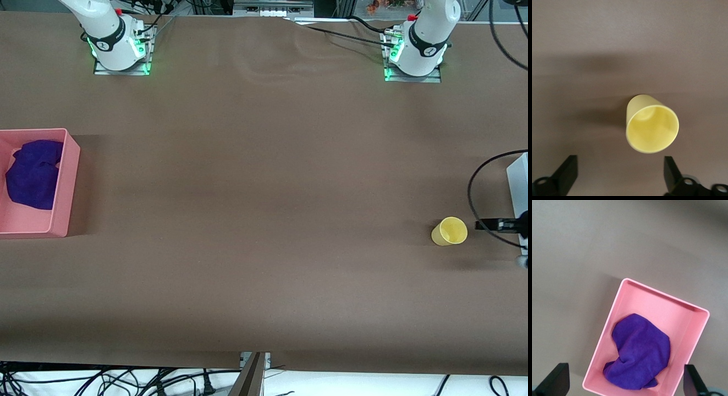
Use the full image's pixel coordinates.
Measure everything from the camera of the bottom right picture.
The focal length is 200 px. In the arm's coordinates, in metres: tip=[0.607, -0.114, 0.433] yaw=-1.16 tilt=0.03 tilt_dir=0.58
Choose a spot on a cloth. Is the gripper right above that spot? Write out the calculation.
Cloth: pixel (639, 353)
Going straight down, the gripper lands at: (637, 305)
Offset right in the picture ≈ 0.005 m
Offset up in the picture ≈ -0.138 m
Picture right, in the arm's axes = (cos(yaw), sin(yaw)) = (cos(-1.16), sin(-1.16)) = (0.399, -0.917)
Picture up, in the arm's axes = (-sin(yaw), cos(yaw)) = (0.917, 0.399)
Move = offset right × picture right + offset up × picture up = 0.005 × (0.399, -0.917) + (-0.138) × (0.917, 0.399) = (-0.125, -0.060) m
New position = tip + move = (0.607, -0.114) + (-0.125, -0.060) = (0.482, -0.174) m
Length of the move = √((-0.125)² + (-0.060)²) = 0.139 m
Lined up (within 0.02 m)? 0.139 ≥ 0.02, so no
